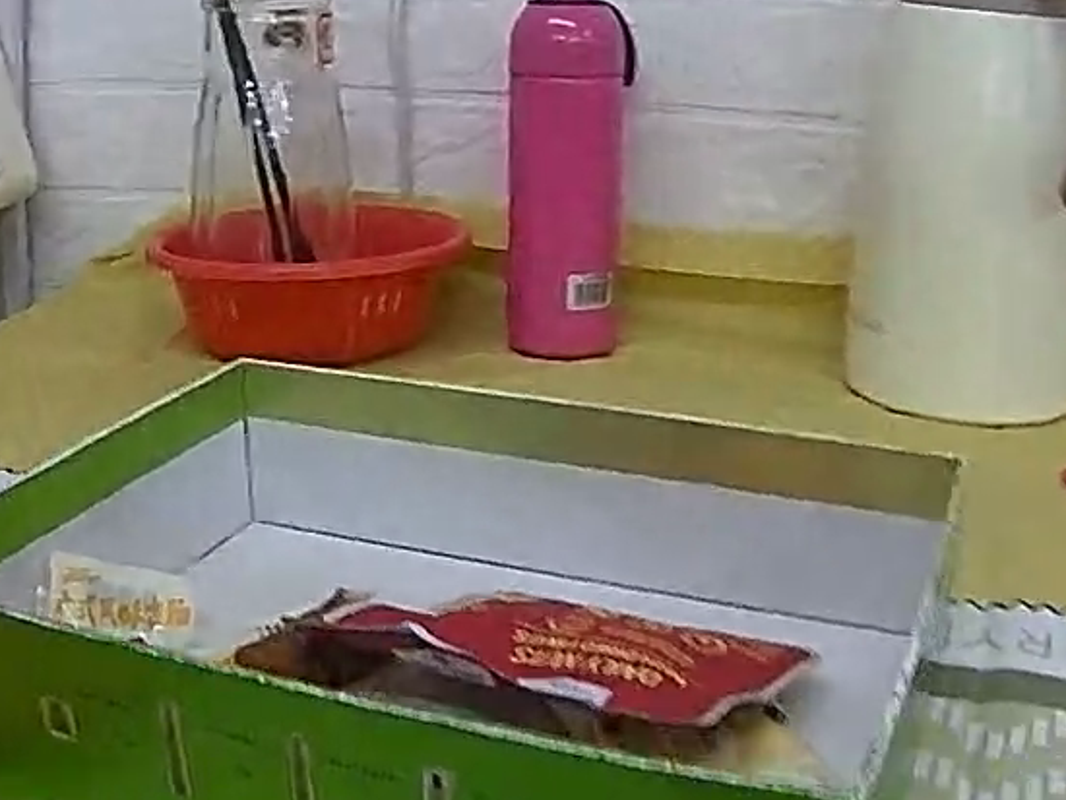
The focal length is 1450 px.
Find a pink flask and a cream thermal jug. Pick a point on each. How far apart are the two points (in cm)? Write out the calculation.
Pink flask: pixel (566, 175), depth ≈ 78.0 cm
Cream thermal jug: pixel (977, 175), depth ≈ 68.7 cm
Difference in the image plane ≈ 20.5 cm
Depth difference = 78.0 - 68.7 = 9.3 cm
Distance = sqrt(difference in the image plane^2 + depth difference^2) = sqrt(20.5^2 + 9.3^2) = 22.5 cm
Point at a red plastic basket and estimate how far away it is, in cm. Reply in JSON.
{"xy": [305, 281], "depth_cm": 74.2}
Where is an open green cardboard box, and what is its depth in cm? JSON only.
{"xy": [392, 756], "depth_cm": 31.9}
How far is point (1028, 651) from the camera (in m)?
0.487
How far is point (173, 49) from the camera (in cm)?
91.5
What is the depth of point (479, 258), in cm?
88.4
